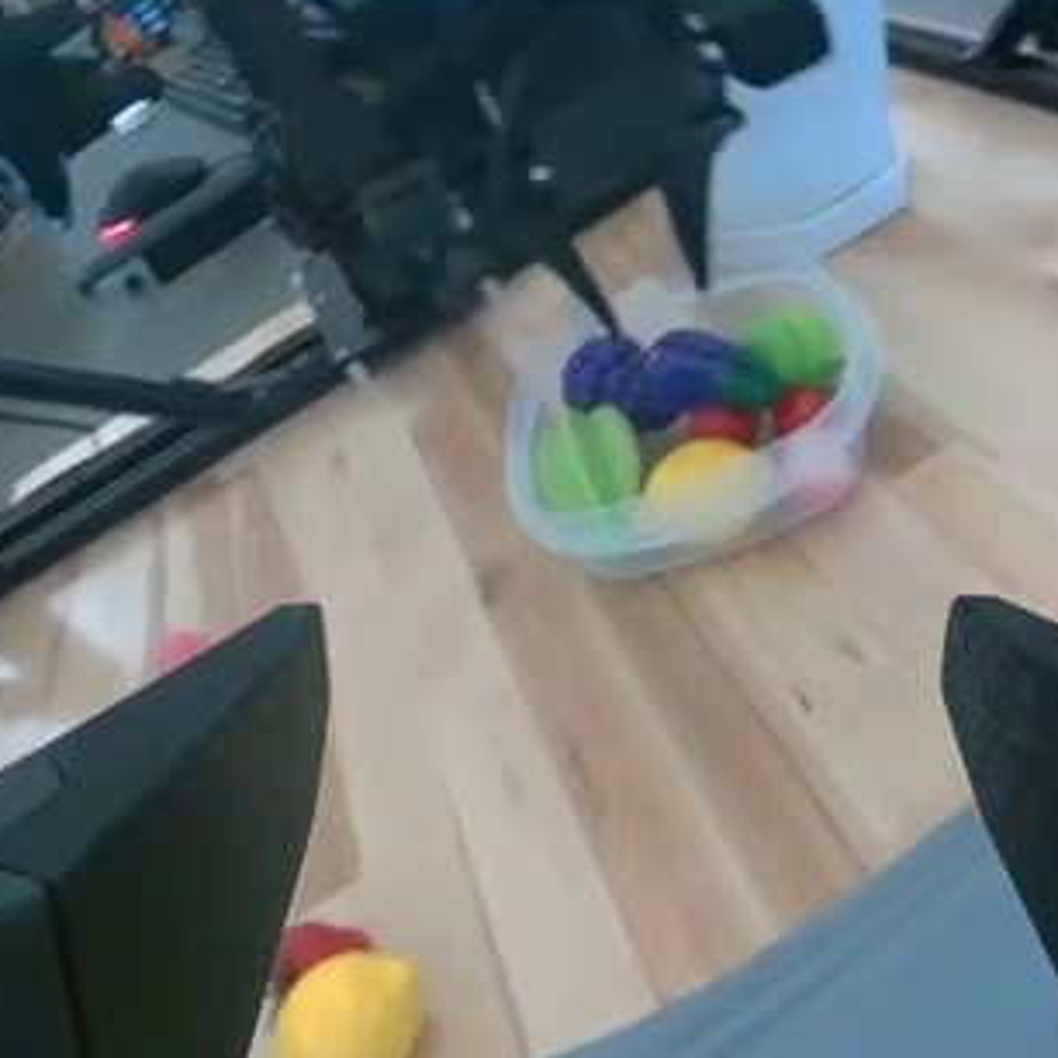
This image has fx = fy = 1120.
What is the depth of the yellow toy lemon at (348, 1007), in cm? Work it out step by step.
Real span ≈ 4.7 cm
Endpoints: (281, 1007), (420, 1007)
Span in the image = 420 − 281 = 139 px
Depth = focal length × real span ÷ span in the image = 1120 × 4.7 ÷ 139 = 37.9 cm
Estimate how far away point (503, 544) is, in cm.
56.1
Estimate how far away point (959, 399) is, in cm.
48.5
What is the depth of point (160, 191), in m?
1.10
